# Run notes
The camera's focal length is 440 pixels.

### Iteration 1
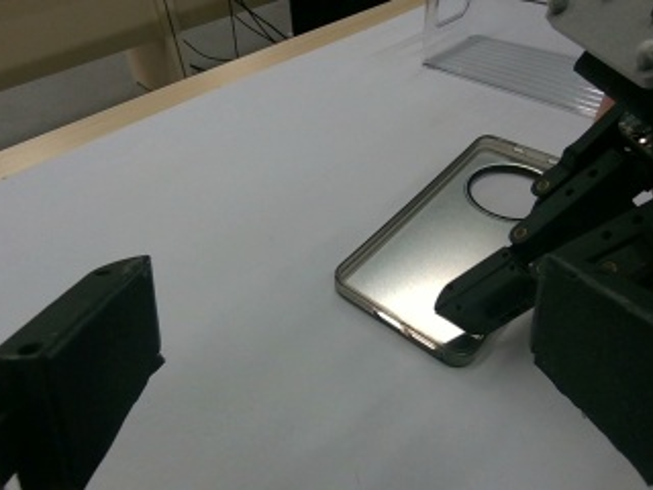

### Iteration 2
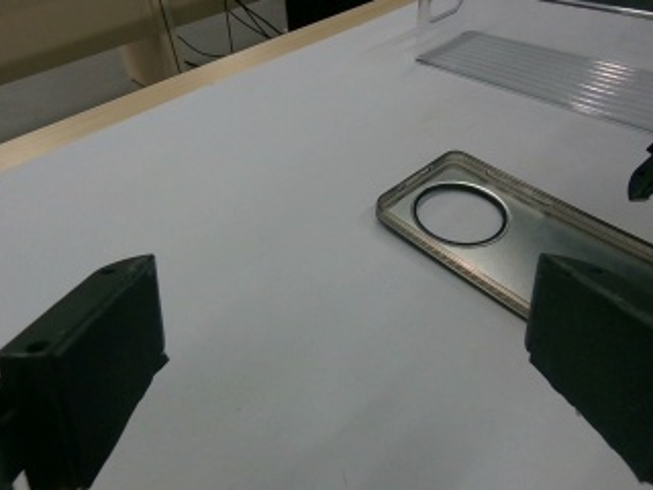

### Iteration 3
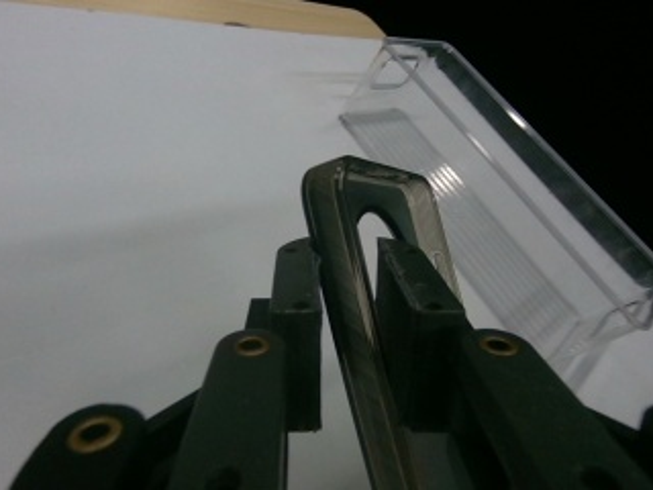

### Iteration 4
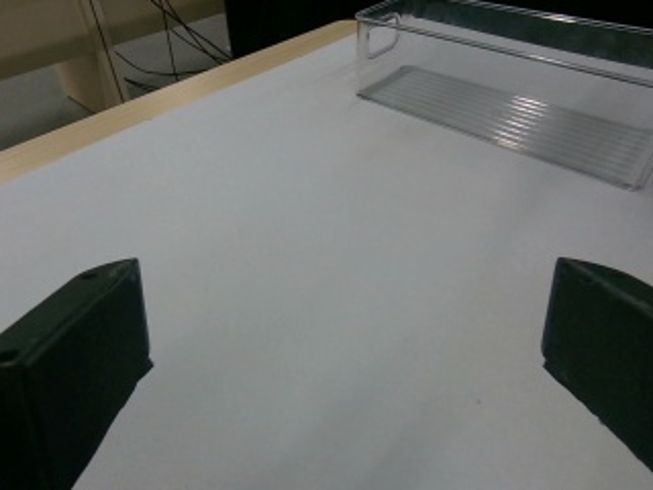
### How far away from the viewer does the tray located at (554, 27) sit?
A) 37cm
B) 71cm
A)

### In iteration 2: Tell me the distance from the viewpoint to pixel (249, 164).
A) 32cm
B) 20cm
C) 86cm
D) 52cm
A)

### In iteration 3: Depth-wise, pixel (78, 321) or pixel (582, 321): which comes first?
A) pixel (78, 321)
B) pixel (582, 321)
A)

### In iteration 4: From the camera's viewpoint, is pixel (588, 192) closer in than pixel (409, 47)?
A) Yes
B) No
A)

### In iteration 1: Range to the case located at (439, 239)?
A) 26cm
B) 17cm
A)

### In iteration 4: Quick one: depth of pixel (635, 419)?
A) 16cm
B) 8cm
B)

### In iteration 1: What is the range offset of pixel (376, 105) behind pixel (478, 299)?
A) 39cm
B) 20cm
B)

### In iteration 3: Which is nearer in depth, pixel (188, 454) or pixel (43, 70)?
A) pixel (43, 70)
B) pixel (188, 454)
B)

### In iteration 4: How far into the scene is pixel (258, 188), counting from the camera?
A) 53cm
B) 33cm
B)

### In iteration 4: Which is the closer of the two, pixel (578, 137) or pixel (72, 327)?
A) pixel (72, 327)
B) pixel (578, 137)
A)

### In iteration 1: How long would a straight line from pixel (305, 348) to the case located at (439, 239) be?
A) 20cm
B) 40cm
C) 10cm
C)

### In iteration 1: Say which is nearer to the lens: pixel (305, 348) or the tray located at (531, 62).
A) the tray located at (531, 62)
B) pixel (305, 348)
B)

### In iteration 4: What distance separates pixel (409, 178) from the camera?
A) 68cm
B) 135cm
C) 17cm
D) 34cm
D)

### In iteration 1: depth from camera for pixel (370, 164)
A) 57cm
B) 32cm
B)

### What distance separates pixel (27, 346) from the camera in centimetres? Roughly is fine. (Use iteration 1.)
6cm.

